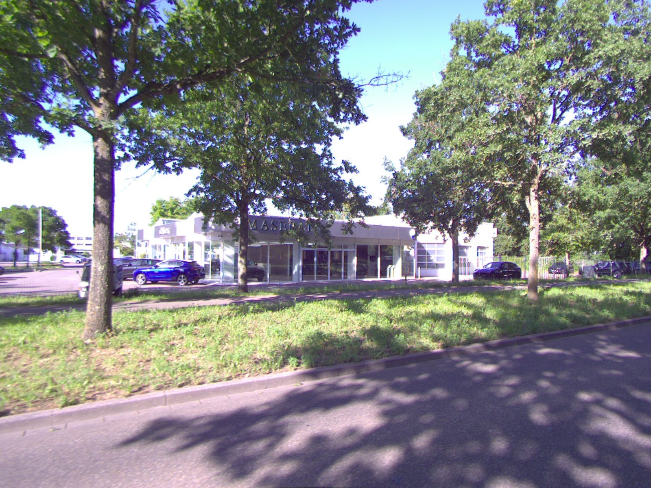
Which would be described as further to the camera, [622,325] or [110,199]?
[622,325]

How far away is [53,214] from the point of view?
193 feet

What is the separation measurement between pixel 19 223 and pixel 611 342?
61.3 metres

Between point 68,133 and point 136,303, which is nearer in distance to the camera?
point 68,133

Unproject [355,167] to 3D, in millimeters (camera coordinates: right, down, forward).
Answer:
(1442, -3552, 19498)

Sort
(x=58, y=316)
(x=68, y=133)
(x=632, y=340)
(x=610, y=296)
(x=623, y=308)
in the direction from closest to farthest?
(x=68, y=133) → (x=632, y=340) → (x=58, y=316) → (x=623, y=308) → (x=610, y=296)

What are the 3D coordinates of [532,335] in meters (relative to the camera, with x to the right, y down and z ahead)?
(3.91, 1.67, 7.66)

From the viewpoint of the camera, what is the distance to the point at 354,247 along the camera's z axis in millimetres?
33954

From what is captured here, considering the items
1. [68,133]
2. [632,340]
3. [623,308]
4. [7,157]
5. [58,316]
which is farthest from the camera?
[7,157]

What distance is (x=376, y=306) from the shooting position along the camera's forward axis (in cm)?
1013

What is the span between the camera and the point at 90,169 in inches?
252

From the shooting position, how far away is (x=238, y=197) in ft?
52.8

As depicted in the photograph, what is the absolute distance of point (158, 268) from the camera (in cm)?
2675

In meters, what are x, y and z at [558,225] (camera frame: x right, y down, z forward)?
(16.67, -1.28, 29.06)

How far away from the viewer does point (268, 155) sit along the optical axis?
16.6 meters

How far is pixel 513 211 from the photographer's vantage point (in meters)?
20.5

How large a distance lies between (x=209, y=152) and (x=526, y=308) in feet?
35.3

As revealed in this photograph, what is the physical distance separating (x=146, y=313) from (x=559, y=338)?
8.23 meters

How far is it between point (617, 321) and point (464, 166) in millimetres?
8521

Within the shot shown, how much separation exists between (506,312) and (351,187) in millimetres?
9537

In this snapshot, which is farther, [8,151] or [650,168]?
[650,168]

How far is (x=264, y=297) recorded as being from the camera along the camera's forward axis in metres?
12.2

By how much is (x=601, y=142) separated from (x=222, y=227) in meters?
20.7
